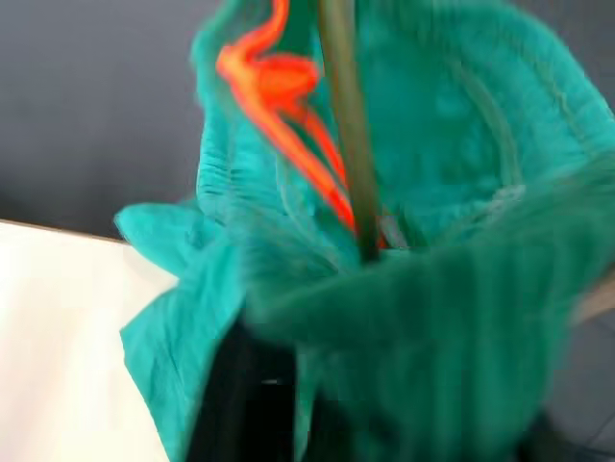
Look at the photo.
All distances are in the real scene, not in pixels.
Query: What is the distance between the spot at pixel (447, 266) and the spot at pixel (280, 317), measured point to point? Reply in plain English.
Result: The direct distance between the spot at pixel (447, 266) and the spot at pixel (280, 317) works out to 4.0 cm.
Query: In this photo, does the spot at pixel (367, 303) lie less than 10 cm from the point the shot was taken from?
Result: yes
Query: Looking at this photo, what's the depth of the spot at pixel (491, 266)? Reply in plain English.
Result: The spot at pixel (491, 266) appears at a camera distance of 8.8 cm.
